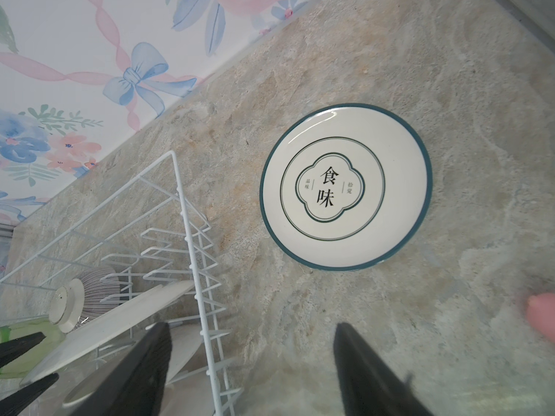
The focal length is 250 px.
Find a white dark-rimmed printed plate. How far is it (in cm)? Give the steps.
Location: (348, 179)
Opposite edges: (260, 187), (431, 187)
Apparent size = 431 − 260 = 171 px
Real size ≈ 17.8 cm
Distance = focal length × real size ÷ apparent size = 250 × 17.8 ÷ 171 = 26.0 cm
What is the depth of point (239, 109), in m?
0.403
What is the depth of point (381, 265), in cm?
24.4
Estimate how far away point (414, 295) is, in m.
0.225
